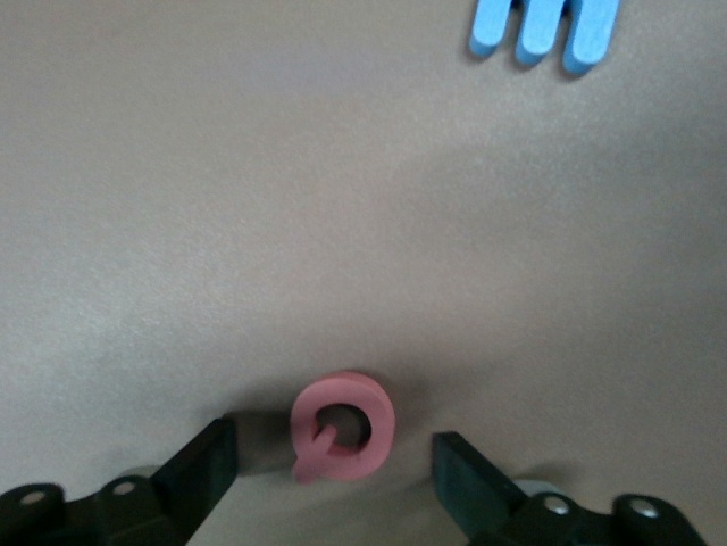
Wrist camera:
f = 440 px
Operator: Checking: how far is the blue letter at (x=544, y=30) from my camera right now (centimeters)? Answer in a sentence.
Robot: It's 11.8 cm away.
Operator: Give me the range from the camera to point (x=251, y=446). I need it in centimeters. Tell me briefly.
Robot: 14.4 cm.
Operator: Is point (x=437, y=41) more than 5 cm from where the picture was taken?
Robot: Yes.
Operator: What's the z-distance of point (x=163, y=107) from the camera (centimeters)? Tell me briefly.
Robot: Approximately 13.7 cm.
